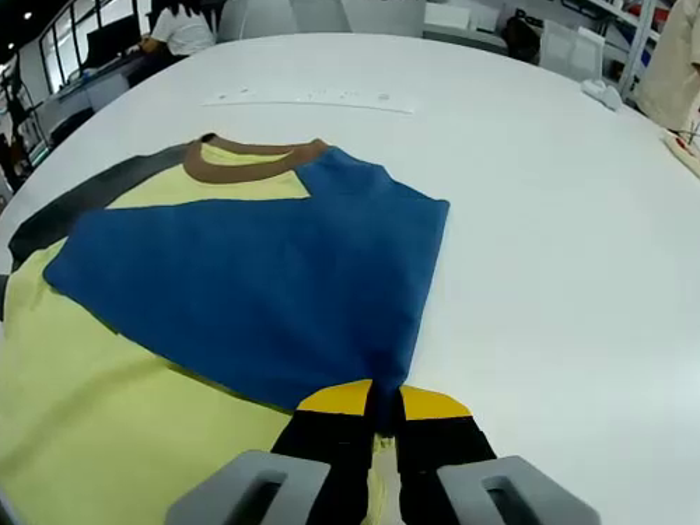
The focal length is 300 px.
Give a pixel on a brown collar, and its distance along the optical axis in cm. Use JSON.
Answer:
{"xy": [252, 153], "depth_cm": 23.3}

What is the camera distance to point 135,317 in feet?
0.45

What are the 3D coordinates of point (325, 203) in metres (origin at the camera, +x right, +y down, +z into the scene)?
(-0.016, -0.038, 0.187)

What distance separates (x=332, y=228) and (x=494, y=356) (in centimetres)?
11.4

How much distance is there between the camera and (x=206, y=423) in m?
0.11

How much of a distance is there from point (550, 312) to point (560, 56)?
1.80 m

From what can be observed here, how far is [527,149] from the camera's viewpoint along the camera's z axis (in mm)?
250

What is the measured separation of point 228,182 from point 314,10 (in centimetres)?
185.2

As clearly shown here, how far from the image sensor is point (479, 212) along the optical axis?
0.623ft

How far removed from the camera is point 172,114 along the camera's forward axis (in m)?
0.34

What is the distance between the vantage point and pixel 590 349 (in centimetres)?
12.1

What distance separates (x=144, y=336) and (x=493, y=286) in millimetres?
196

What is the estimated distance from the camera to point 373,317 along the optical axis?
0.446 ft

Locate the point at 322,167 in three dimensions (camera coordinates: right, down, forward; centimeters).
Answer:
(-2.1, -7.1, 21.3)

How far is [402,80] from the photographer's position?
36.7 cm

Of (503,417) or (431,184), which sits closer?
(503,417)

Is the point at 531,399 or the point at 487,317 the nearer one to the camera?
the point at 531,399
